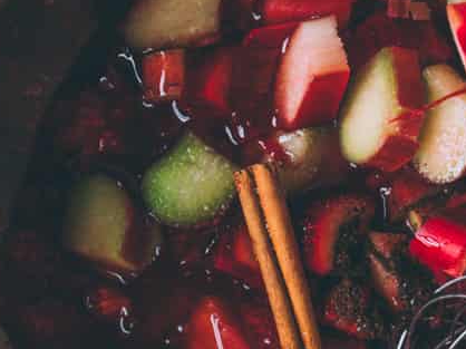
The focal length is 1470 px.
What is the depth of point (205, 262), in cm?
40.1
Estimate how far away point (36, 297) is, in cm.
38.7
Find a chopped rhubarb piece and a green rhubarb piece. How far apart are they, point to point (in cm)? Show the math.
Chopped rhubarb piece: at (384, 110), depth ≈ 39.0 cm
Green rhubarb piece: at (188, 184), depth ≈ 39.0 cm
Difference across the image ≈ 5.6 cm
Depth difference = 39.0 - 39.0 = 0.0 cm
Total distance = √(difference across the image² + depth difference²) = √(5.6² + 0.0²) = 5.6 cm
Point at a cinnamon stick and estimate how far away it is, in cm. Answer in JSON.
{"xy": [281, 313], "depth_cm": 38.7}
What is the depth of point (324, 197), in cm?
39.9
